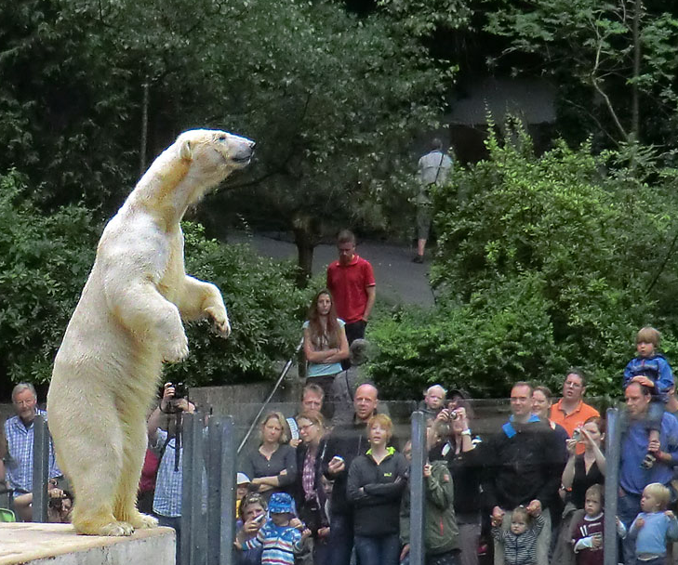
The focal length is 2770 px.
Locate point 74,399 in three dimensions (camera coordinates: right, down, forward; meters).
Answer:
(-1.07, 0.47, 11.20)

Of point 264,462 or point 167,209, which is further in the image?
point 264,462

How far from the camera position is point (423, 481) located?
1640 cm

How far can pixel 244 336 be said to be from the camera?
86.8ft

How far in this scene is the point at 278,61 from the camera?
97.8 ft

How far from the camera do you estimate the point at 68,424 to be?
11.2m

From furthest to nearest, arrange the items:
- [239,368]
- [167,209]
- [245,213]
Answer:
[245,213], [239,368], [167,209]

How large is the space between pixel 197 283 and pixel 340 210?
20.2 m

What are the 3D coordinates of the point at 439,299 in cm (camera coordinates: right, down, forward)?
(101, 17, 2794)

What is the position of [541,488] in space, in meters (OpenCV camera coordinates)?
(1.20, 1.22, 16.43)

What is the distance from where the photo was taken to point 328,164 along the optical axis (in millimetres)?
31119

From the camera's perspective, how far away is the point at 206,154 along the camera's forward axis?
11378mm

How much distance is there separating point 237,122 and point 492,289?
4666mm

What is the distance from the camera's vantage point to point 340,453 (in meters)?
16.8

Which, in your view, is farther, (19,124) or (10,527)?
(19,124)

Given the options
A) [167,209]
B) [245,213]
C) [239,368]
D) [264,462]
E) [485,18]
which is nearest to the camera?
[167,209]

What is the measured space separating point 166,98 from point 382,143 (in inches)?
106

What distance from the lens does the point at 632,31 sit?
116 ft

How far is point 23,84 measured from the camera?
30.1 metres

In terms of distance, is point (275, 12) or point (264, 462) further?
point (275, 12)

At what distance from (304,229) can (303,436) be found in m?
15.9

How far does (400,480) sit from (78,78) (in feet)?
46.4

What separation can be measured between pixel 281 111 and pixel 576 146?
8022 mm
